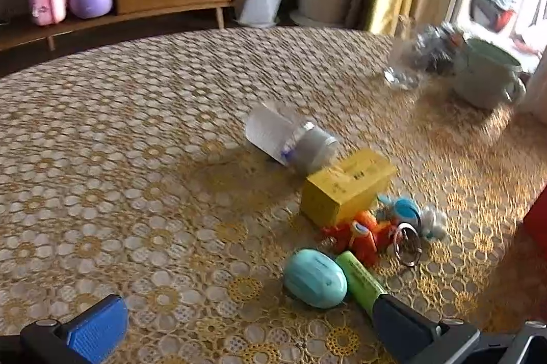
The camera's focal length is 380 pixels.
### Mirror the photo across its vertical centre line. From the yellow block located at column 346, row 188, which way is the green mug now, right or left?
Left.

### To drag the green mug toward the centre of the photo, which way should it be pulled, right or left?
Left.

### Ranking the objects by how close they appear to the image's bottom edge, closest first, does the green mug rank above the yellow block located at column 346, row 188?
No.

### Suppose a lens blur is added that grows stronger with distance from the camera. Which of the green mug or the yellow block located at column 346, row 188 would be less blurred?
The yellow block.

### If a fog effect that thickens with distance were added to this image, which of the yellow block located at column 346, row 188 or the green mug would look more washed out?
The green mug.

